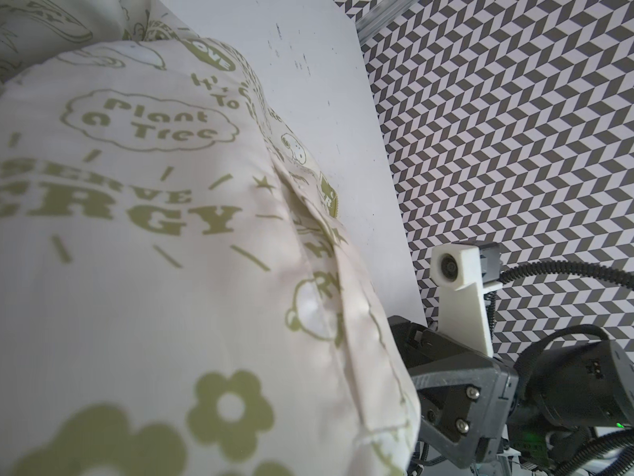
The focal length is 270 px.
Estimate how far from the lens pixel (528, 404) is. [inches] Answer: 7.9
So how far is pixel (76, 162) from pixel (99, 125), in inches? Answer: 0.8
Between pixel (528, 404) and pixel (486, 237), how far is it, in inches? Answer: 18.2
